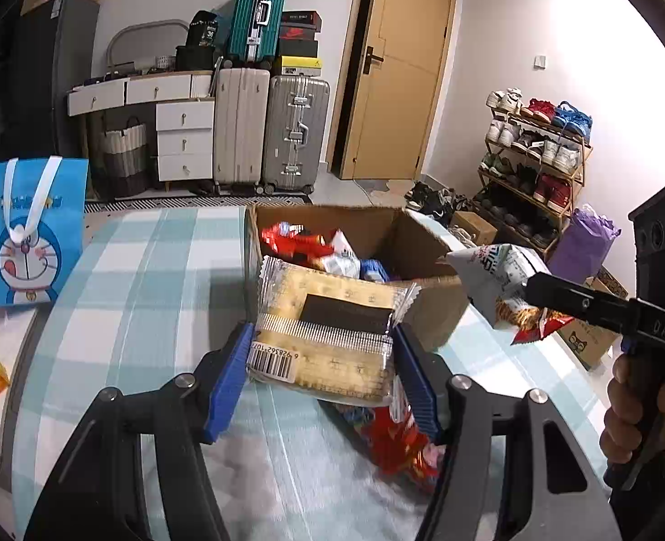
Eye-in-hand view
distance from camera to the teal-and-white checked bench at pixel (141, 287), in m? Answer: 0.306 metres.
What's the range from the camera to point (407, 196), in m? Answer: 2.115 metres.
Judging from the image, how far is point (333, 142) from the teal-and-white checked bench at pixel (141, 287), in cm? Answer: 224.1 centimetres.
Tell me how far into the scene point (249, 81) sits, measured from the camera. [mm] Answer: 1287 millimetres.
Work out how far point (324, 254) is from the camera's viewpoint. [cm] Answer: 26.5 centimetres.
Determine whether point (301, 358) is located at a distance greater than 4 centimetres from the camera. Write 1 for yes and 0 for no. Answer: 1
